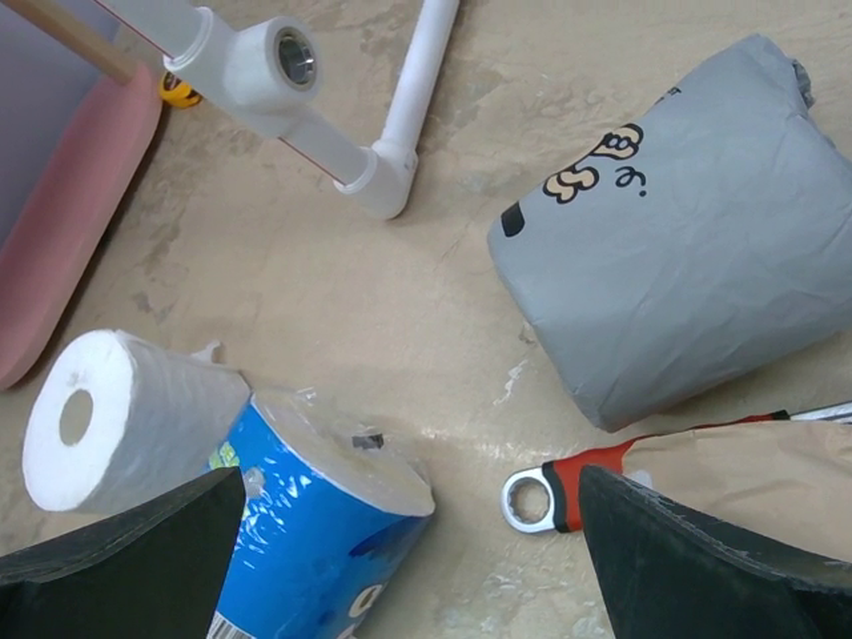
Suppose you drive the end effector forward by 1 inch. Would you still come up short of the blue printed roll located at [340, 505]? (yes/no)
Yes
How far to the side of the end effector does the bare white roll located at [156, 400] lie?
15.0 centimeters to the left
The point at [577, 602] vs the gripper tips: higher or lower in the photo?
Lower
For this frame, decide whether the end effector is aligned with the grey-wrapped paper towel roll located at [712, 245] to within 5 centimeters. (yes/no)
No
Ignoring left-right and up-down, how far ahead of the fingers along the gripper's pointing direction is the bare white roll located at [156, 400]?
About 14.3 centimeters
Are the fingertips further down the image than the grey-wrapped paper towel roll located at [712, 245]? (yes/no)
Yes
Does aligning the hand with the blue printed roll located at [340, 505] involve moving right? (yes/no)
No
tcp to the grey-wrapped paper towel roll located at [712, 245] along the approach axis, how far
About 7.7 centimeters
